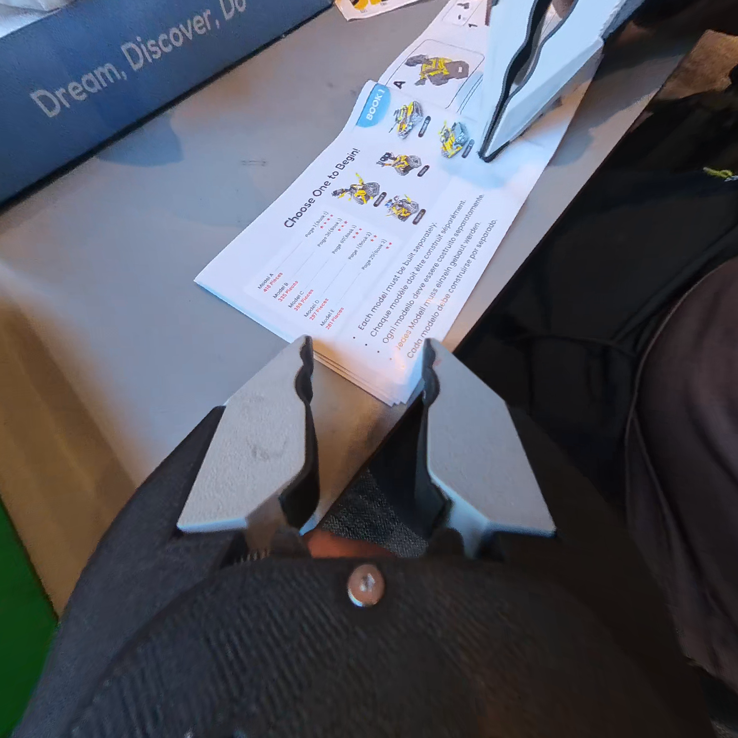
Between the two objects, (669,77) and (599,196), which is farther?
(599,196)

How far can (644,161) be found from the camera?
2.115 ft

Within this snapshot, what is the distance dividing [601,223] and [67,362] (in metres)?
0.43

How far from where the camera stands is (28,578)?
0.396 ft

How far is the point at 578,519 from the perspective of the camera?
6.3 cm

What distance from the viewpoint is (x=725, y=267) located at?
0.794 ft

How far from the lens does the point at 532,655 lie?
43mm

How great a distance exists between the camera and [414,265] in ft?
0.56

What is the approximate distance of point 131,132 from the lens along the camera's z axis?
21.1cm

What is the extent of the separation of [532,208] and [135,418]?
240 mm

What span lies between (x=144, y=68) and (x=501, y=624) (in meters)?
0.32

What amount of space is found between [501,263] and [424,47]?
0.639 feet

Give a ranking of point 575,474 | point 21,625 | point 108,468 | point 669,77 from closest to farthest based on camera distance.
point 575,474
point 21,625
point 108,468
point 669,77

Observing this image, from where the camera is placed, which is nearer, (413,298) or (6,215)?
(413,298)

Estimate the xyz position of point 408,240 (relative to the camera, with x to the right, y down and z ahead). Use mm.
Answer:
(23, -73, 176)

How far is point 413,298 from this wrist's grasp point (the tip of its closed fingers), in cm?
3.5

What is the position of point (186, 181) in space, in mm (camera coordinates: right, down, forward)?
(-115, -118, 196)

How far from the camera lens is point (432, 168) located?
193 mm

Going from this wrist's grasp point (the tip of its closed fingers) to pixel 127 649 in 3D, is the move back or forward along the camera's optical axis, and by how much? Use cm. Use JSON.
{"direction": "back", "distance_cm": 10.9}

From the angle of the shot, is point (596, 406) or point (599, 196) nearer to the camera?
point (596, 406)

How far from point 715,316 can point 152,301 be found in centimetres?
36.3

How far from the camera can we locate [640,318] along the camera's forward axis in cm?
25.8

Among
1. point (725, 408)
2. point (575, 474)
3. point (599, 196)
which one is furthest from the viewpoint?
point (599, 196)

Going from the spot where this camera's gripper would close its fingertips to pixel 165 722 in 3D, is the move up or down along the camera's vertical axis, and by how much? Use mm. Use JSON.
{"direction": "down", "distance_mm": 58}

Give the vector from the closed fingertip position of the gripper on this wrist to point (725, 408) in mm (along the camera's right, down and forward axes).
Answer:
(216, 39, 35)

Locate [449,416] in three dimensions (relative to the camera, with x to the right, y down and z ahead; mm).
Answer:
(23, 14, 89)

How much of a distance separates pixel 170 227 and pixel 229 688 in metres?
0.21
